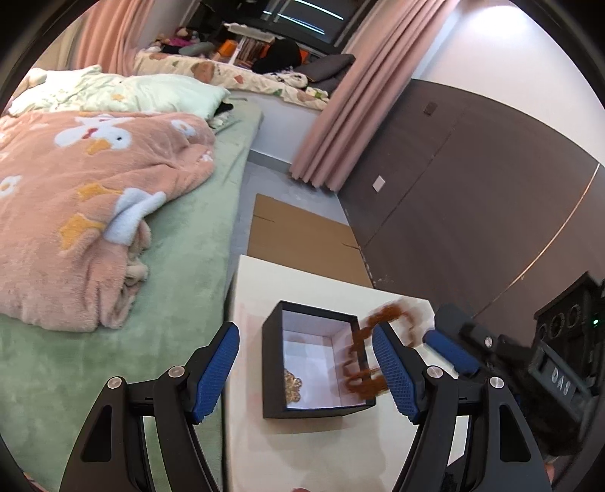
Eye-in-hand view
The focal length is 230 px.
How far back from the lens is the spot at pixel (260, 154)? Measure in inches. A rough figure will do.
62 in or so.
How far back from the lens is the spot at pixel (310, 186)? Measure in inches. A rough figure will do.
69 in or so.
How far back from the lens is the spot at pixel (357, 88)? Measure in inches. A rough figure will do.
45 in or so.
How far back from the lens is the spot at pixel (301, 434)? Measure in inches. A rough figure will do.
8 in or so.
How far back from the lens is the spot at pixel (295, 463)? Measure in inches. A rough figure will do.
7 in or so.
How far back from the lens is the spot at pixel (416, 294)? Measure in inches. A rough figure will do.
37 in or so.
